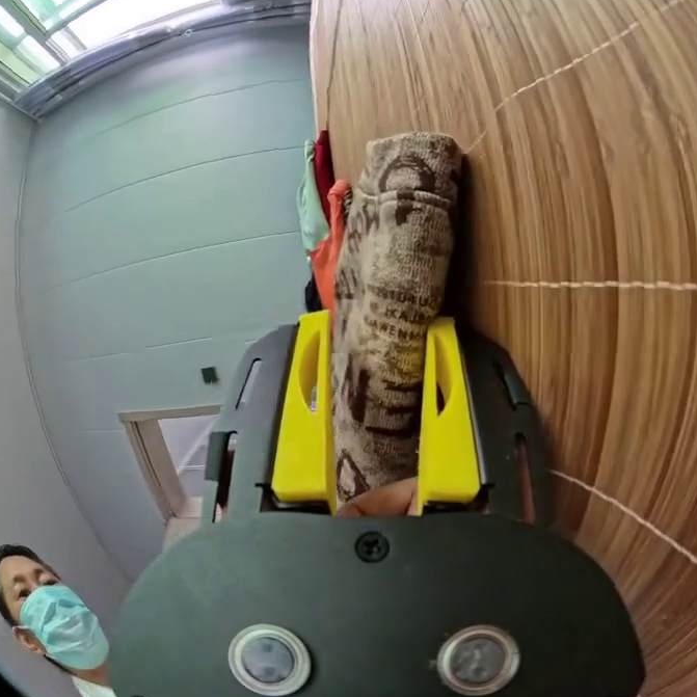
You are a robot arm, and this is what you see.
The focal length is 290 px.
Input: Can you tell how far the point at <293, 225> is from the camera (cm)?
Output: The camera is 163.6 centimeters from the point at <293, 225>.
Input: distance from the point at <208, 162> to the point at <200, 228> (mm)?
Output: Best guess: 425 millimeters.
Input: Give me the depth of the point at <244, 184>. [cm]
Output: Roughly 155.1 centimeters from the viewpoint.
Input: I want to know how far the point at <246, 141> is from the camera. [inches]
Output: Roughly 58.5 inches.
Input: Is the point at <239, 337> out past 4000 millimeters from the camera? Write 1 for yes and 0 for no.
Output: 0
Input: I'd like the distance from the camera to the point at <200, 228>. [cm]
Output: Somewhere near 158.2 centimeters.
